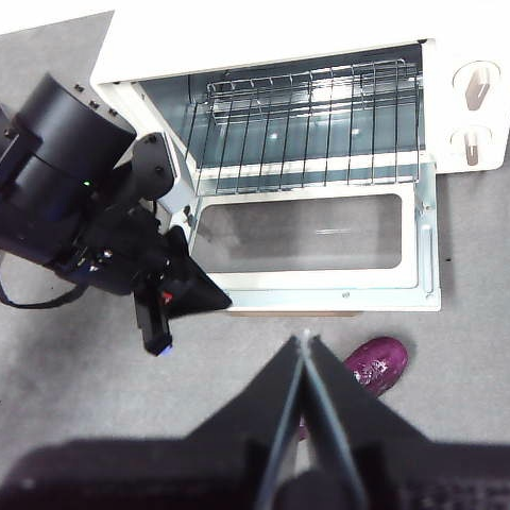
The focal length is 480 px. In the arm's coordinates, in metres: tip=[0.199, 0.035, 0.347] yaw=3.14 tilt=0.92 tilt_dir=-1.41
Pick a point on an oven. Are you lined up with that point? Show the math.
Oven: pixel (311, 32)
Where the gripper would land, going straight down: (388, 487)
Offset right in the picture: about -0.022 m
Offset up in the picture: about 0.306 m
Picture right, in the arm's axes = (cos(yaw), sin(yaw)) = (cos(3.14), sin(3.14)) = (-1.000, 0.002)
Picture up, in the arm's axes = (-sin(yaw), cos(yaw)) = (-0.002, -1.000)
Move = offset right * picture right + offset up * picture up = -0.022 * (-1.000, 0.002) + 0.306 * (-0.002, -1.000) = (0.021, -0.306) m
New position = tip + move = (0.199, 0.035) + (0.021, -0.306) = (0.220, -0.271) m
Distance to move = sqrt(0.021^2 + (-0.306)^2) = 0.307 m
Lined up (within 0.02 m)? 0.307 >= 0.02, so no
